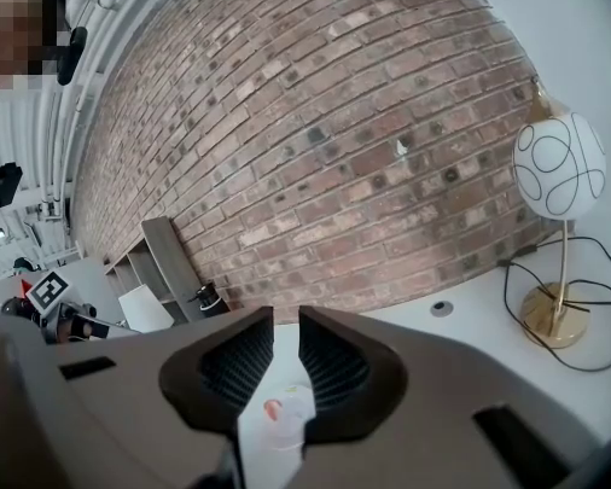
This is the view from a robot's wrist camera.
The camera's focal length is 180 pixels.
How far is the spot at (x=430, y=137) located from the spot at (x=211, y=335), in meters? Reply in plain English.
The estimated distance from the spot at (x=211, y=335) to the spot at (x=430, y=137) is 0.527 meters.
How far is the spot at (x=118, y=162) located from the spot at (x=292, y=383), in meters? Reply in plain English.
The estimated distance from the spot at (x=292, y=383) to the spot at (x=118, y=162) is 1.385 meters.
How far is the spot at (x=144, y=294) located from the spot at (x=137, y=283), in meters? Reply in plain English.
The estimated distance from the spot at (x=137, y=283) to the spot at (x=144, y=294) is 0.579 meters.
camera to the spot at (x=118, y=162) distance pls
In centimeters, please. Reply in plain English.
The spot at (x=118, y=162) sits 68.4 centimeters from the camera.
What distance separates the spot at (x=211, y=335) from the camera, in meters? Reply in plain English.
The spot at (x=211, y=335) sits 0.072 meters from the camera.
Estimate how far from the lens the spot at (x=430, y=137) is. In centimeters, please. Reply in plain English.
The spot at (x=430, y=137) appears at a camera distance of 35.1 centimeters.
